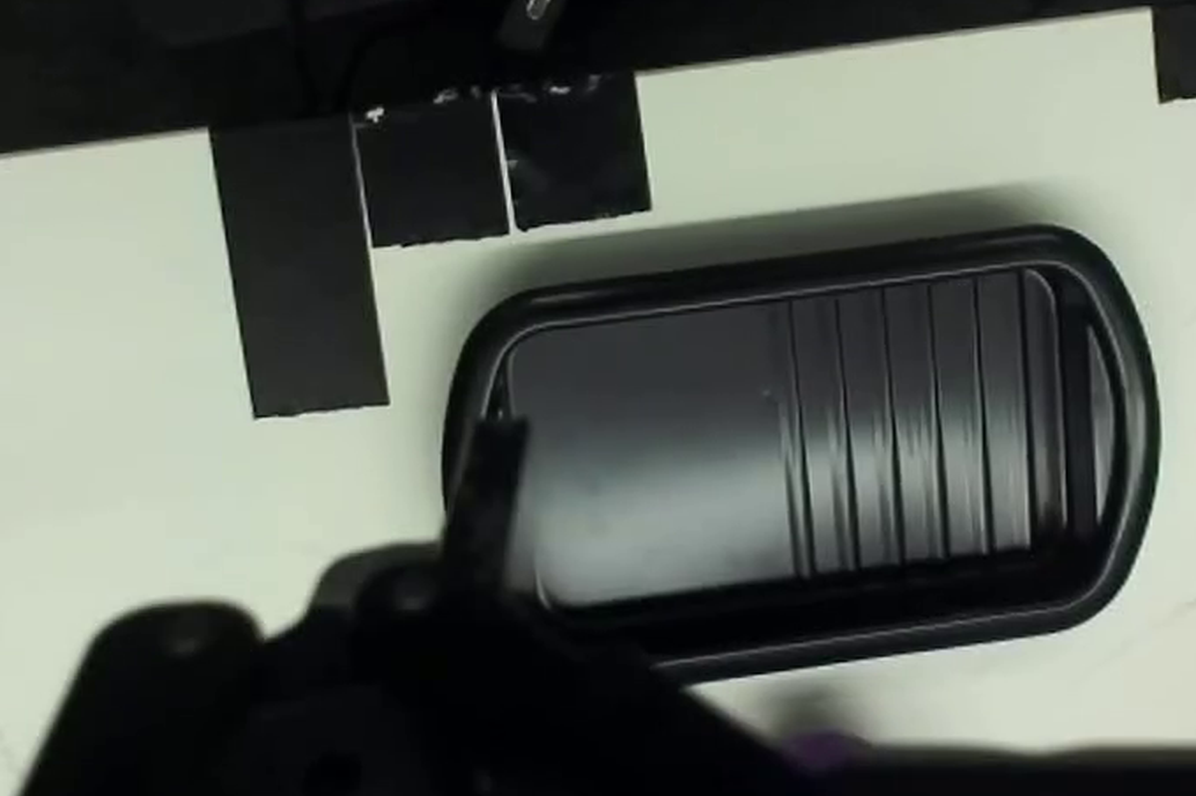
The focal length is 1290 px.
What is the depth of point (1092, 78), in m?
0.48
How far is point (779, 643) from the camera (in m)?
0.49
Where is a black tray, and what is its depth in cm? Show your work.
Pixel: (784, 411)
Endpoints: (778, 259), (830, 659)
Size in pixels = sqrt((830 - 778)^2 + (659 - 259)^2) = 403 px
Actual size ≈ 15.3 cm
Depth = focal length * actual size / size in pixels = 1290 * 15.3 / 403 = 49.0 cm
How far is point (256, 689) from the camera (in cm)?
10.7
